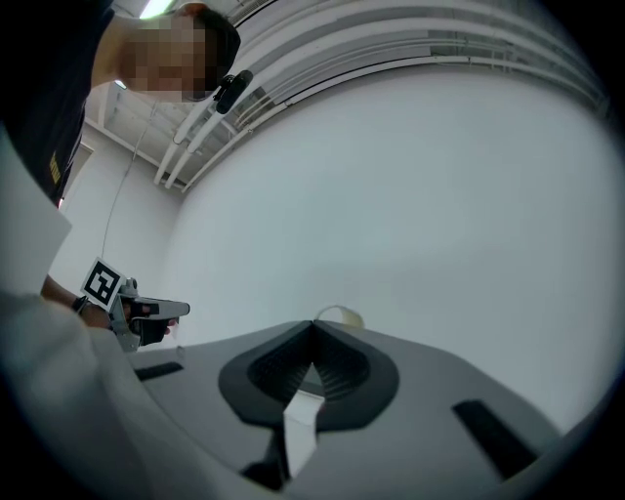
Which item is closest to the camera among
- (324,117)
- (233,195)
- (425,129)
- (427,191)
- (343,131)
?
(427,191)

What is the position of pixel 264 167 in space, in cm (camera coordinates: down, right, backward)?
(-41.4, -25.2, -68.2)

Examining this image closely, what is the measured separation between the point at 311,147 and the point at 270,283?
1.840 feet

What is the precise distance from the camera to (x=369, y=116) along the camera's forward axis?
1.523ft

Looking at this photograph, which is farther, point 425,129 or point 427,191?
point 425,129

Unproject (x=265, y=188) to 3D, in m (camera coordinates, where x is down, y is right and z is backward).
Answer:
(-0.260, -0.212, -0.607)

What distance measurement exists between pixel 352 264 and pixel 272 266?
24.4 cm

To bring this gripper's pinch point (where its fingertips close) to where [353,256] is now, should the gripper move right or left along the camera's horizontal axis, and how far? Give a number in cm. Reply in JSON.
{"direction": "right", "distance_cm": 10.1}

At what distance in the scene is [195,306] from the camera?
0.634 metres

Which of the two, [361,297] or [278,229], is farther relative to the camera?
[278,229]

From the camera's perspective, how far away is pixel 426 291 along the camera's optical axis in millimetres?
245

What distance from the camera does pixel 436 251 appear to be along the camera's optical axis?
0.837ft

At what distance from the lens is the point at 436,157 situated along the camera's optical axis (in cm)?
30.0

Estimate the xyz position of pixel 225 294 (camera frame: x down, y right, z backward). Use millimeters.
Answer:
(189, -357, -530)

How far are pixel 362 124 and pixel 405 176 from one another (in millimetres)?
330

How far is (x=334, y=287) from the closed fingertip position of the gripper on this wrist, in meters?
0.242

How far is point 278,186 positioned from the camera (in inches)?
22.21

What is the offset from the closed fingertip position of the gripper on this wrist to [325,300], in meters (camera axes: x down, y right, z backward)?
(0.072, 0.037, -0.233)

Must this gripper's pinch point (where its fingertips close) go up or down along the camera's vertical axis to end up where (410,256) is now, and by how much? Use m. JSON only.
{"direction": "up", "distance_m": 0.035}

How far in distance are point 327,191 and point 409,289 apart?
13.57 inches

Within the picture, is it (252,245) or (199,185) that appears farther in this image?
(199,185)

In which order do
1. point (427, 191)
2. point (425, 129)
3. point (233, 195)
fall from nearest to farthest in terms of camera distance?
1. point (427, 191)
2. point (425, 129)
3. point (233, 195)

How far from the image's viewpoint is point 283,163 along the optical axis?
608 millimetres

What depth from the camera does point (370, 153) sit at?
0.405 metres

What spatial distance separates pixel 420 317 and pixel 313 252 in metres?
0.290

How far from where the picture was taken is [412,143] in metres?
0.346

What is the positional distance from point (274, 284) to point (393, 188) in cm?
42.3
